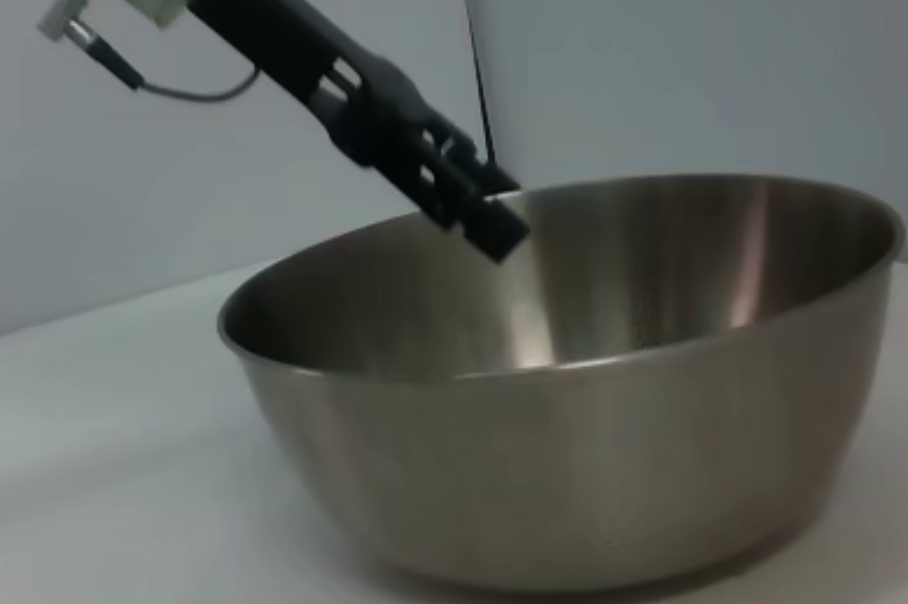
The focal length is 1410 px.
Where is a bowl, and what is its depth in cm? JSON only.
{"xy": [622, 406], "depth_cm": 39.5}
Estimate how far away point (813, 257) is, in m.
0.501
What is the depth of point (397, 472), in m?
0.429
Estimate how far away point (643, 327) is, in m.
0.562
